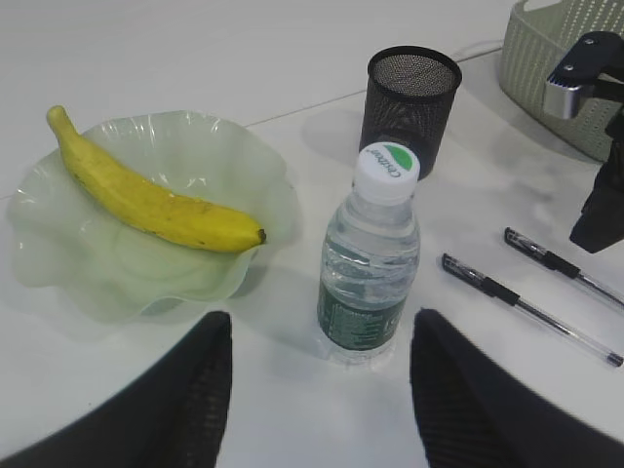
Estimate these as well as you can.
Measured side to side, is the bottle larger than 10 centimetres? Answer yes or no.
No.
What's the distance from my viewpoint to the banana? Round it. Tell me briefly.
The depth is 38 centimetres.
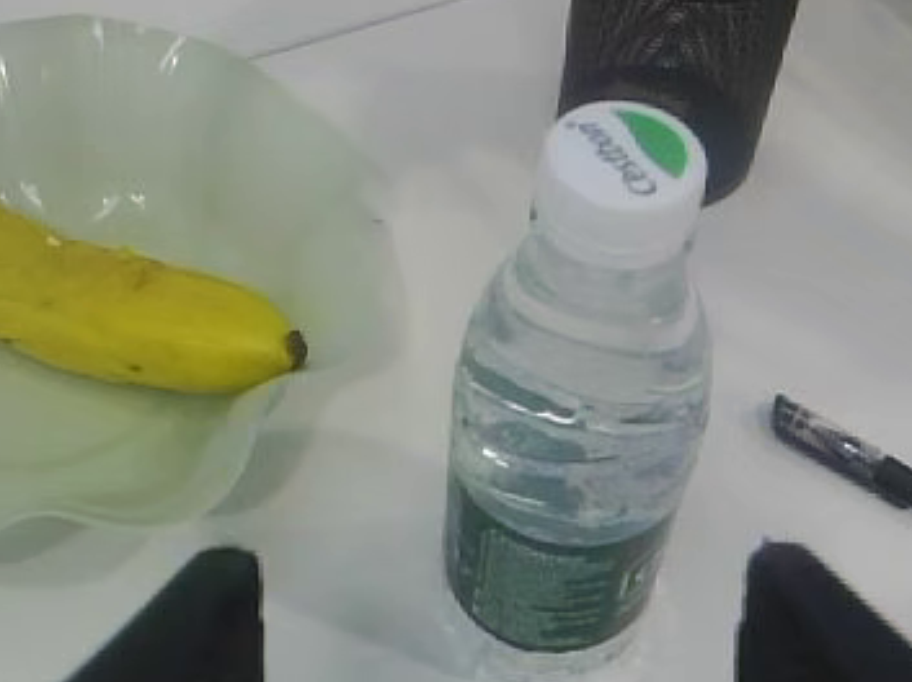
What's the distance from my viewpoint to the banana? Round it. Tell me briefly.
The depth is 38 centimetres.
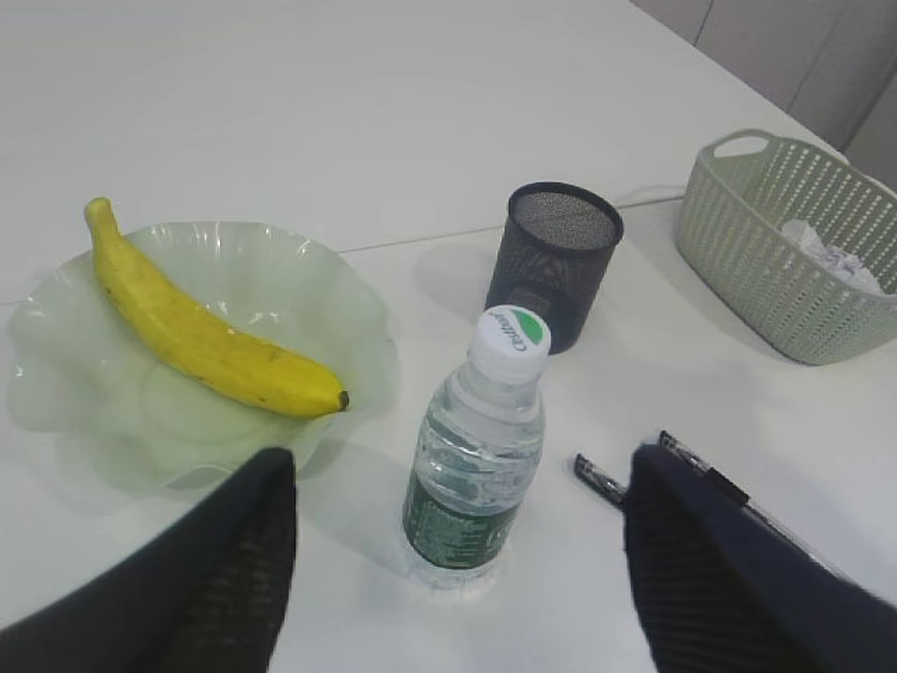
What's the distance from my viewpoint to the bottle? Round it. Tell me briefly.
The depth is 30 centimetres.
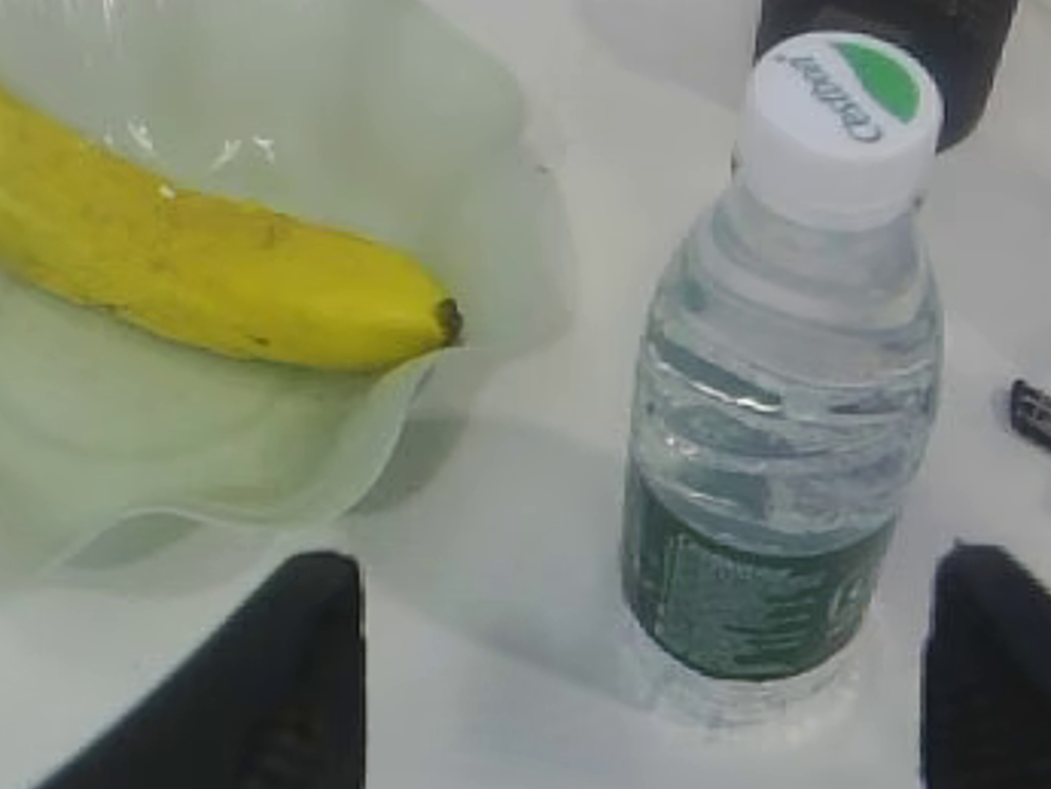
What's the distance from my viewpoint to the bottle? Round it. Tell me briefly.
The depth is 26 centimetres.
